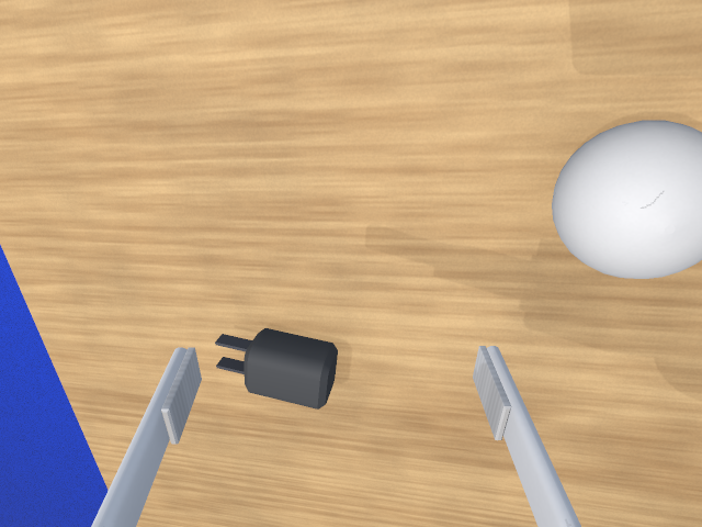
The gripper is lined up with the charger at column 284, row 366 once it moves 2 cm to the left and 6 cm down.
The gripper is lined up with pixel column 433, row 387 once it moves 4 cm to the right and 7 cm down.
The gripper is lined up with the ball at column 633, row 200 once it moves 7 cm to the right and 3 cm up.
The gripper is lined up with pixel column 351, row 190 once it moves 0 cm to the right and 1 cm up.
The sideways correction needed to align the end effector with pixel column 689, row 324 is 12 cm to the right.
